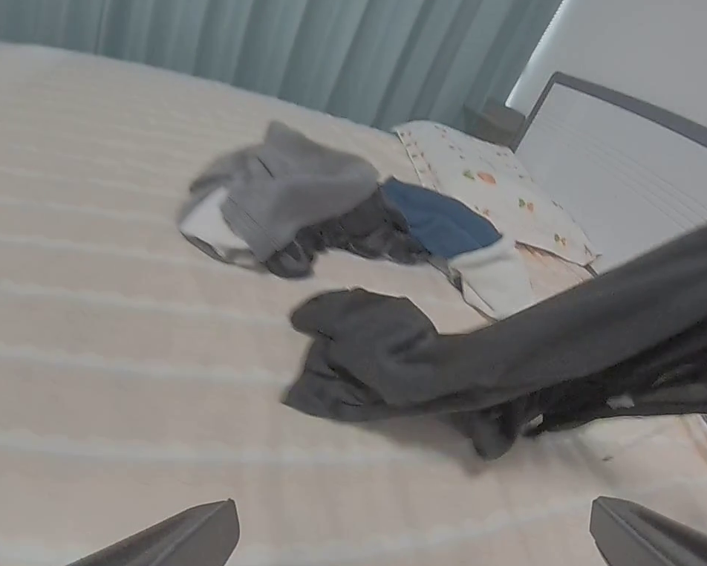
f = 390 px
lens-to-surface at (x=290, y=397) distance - 32.1 centimeters.
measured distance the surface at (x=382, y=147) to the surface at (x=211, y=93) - 51.9 centimeters.
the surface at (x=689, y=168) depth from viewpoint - 61.4 centimeters.
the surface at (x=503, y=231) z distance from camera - 80.4 centimeters.
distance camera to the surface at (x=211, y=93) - 103.8 centimeters.
